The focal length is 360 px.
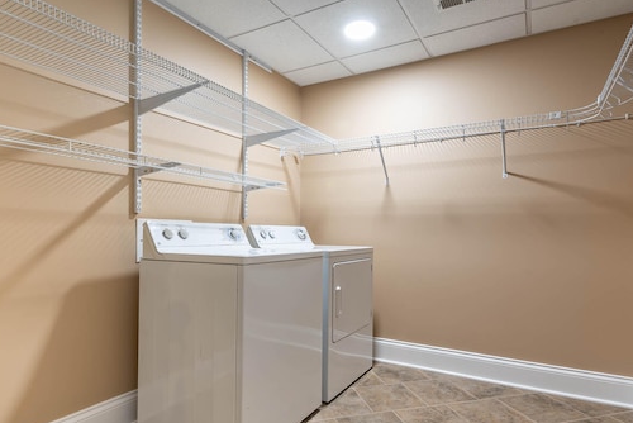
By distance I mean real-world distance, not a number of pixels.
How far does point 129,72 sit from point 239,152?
0.85 m

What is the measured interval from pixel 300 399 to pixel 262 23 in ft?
6.92

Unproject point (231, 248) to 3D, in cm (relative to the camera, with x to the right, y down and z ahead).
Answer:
(-48, 21, 202)

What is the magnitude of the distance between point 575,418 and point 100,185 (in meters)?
2.65

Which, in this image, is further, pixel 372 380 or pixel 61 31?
pixel 372 380

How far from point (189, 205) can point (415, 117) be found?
5.58 ft

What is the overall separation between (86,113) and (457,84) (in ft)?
7.36

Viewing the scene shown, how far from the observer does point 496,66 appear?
246 cm

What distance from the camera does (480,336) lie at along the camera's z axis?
2.36 metres

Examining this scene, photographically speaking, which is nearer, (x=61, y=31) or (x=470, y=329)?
(x=61, y=31)

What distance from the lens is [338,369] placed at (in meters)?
2.07

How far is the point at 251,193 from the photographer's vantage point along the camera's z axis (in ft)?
8.48

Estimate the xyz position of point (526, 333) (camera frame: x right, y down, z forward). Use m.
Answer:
(1.33, 0.78, 2.24)

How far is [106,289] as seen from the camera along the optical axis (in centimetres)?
169

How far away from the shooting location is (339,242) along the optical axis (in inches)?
115

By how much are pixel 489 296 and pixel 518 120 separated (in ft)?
3.66

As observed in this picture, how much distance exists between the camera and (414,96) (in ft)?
8.90

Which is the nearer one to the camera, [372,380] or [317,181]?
[372,380]

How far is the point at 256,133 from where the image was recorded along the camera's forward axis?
8.35 ft

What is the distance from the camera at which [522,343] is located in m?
2.25

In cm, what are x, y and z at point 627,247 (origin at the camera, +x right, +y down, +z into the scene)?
(176, 21, 203)

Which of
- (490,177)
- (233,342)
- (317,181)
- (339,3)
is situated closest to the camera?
(233,342)

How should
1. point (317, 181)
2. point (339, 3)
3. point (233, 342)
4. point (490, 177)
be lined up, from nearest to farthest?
point (233, 342) < point (339, 3) < point (490, 177) < point (317, 181)
